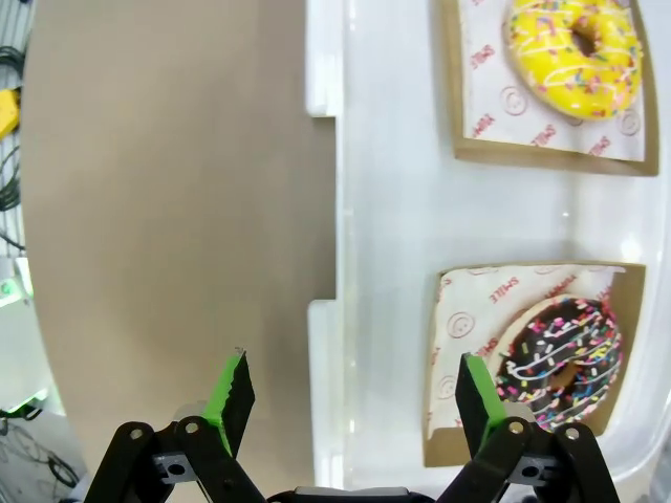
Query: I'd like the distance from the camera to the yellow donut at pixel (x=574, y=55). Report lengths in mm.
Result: 158 mm
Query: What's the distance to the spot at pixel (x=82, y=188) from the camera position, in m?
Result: 0.222 m
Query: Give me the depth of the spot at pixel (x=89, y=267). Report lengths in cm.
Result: 23.5 cm
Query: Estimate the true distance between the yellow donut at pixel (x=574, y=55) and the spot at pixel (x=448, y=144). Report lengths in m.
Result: 0.094 m
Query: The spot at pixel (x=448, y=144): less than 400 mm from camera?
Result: yes
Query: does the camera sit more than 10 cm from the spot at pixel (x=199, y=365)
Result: yes
